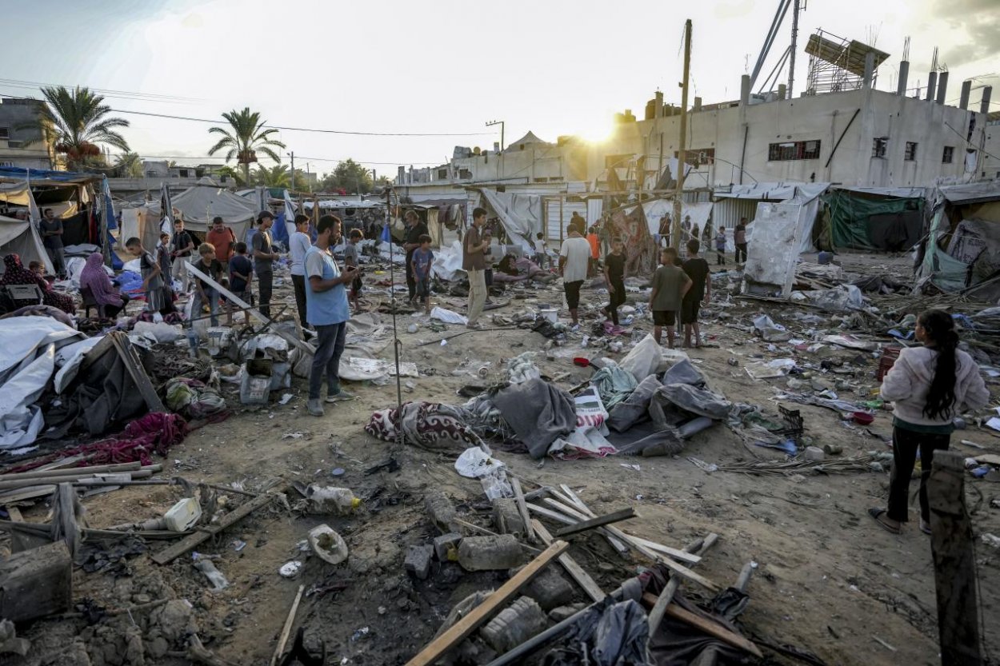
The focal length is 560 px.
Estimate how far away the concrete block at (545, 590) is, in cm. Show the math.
Opposite edges: (522, 594), (556, 566)
Real span ≈ 21.6 cm
Span in the image = √((556 − 522)² + (594 − 566)²) = 44 px
Depth = focal length × real span / span in the image = 560 × 21.6 / 44 = 274.9 cm
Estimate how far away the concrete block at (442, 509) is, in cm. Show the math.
Opposite edges: (434, 491), (449, 532)
Real span ≈ 26.2 cm
Span in the image = √((449 − 434)² + (532 − 491)²) = 44 px
Depth = focal length × real span / span in the image = 560 × 26.2 / 44 = 333.5 cm
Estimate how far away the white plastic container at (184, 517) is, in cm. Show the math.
Opposite edges: (163, 516), (201, 516)
Real span ≈ 23.0 cm
Span in the image = 201 − 163 = 38 px
Depth = focal length × real span / span in the image = 560 × 23.0 / 38 = 338.9 cm
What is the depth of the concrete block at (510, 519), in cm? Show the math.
Opposite edges: (508, 498), (508, 533)
Real span ≈ 20.9 cm
Span in the image = 533 − 498 = 35 px
Depth = focal length × real span / span in the image = 560 × 20.9 / 35 = 334.4 cm
